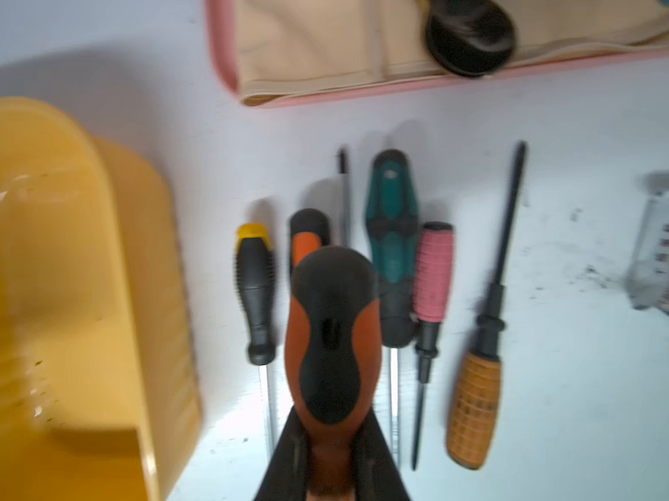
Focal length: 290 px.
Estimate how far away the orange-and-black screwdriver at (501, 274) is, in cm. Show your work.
Physical span ~ 18.2 cm
Edge pixels: (463, 465), (526, 150)
Span in the image = sqrt((526 - 463)**2 + (465 - 150)**2) = 321 px
Distance from the camera = focal length * physical span / span in the image = 290 * 18.2 / 321 = 16.4 cm
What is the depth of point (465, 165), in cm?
18.0
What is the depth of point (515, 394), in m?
0.193
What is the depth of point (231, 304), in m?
0.204
